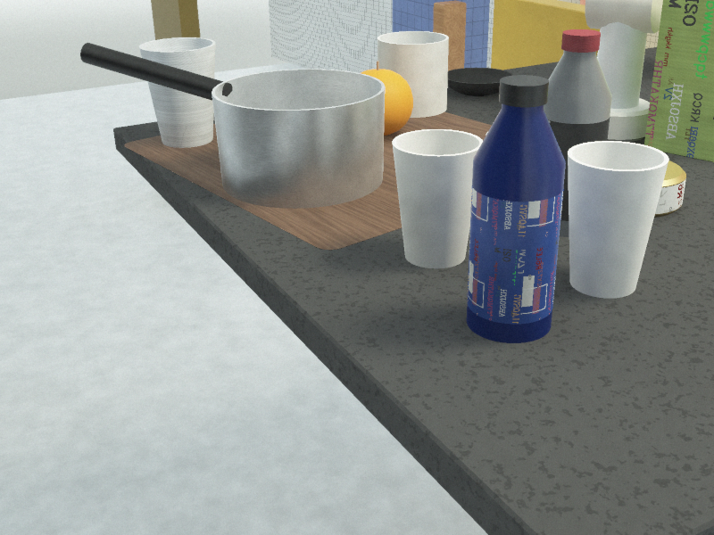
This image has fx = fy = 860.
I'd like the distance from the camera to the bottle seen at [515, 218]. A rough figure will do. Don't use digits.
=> Fifty-four centimetres.
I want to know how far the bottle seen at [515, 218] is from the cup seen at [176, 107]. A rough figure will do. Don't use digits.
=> Fifty-four centimetres.
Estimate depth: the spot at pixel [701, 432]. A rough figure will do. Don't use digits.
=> Forty-nine centimetres.
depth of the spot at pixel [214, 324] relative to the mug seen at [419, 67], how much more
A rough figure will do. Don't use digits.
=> One hundred forty-three centimetres.
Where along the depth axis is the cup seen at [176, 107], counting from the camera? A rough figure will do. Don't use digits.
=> Ninety-seven centimetres.
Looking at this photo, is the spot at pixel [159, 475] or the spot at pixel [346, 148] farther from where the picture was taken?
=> The spot at pixel [159, 475].
